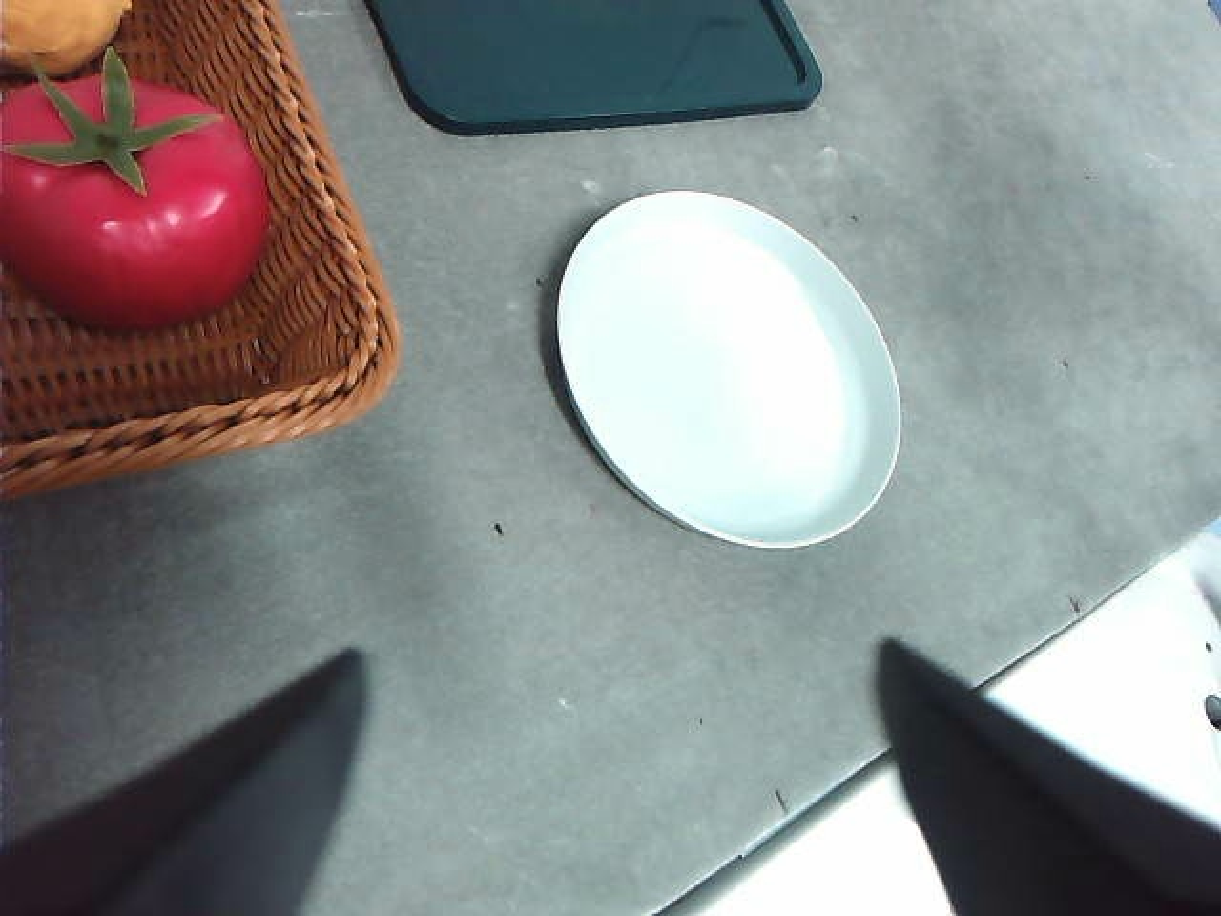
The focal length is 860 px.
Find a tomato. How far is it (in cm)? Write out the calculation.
Position in the image: (117, 256)
Edge pixels: (134, 81), (134, 327)
Apparent span = 327 - 81 = 246 px
Physical span: about 7.6 cm
Distance = focal length * physical span / apparent span = 860 * 7.6 / 246 = 26.6 cm
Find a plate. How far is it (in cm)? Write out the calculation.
Position in the image: (727, 361)
Edge pixels: (588, 232), (867, 511)
Apparent span = sqrt((867 - 588)^2 + (511 - 232)^2) = 395 px
Physical span: about 18.7 cm
Distance = focal length * physical span / apparent span = 860 * 18.7 / 395 = 40.7 cm
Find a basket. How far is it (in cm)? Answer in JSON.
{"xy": [298, 353], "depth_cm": 30.9}
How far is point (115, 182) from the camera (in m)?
0.251
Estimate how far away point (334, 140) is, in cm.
38.2
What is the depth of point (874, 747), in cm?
38.4
